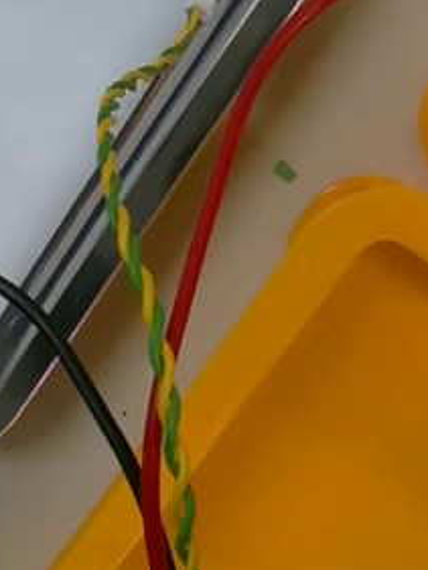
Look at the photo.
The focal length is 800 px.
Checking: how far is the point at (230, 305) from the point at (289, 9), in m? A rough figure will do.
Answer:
0.11
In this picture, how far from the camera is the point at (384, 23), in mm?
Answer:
264
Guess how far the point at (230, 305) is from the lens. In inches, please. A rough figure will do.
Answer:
12
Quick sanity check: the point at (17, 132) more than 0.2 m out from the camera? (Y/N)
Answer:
Y
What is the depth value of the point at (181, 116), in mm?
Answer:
244
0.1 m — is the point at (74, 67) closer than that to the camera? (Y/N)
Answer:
N
